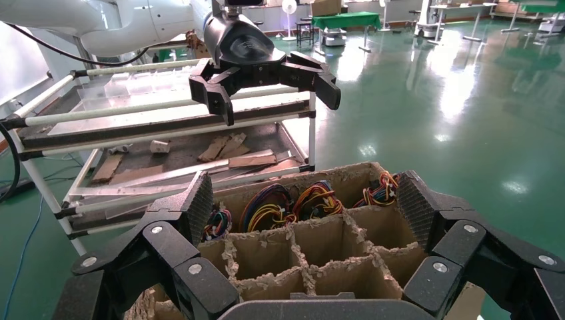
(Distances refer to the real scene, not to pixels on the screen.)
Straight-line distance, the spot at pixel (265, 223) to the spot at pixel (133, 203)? The distance separating the spot at pixel (265, 223) and the spot at pixel (133, 203) is roughly 102.9 cm.
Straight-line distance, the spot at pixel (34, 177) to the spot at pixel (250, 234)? The distance separating the spot at pixel (34, 177) and the spot at pixel (250, 234) is roughly 110.7 cm.
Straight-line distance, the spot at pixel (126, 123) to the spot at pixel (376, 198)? The distance separating the spot at pixel (126, 123) and the spot at pixel (376, 198) is roughly 98.7 cm.
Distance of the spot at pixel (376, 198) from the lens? Along the camera's viewing axis, the spot at pixel (376, 198) is 47.0 cm out.
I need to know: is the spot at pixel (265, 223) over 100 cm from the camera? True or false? false
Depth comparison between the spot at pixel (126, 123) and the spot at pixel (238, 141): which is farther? When the spot at pixel (126, 123) and the spot at pixel (238, 141) are compared by camera distance, the farther is the spot at pixel (238, 141).
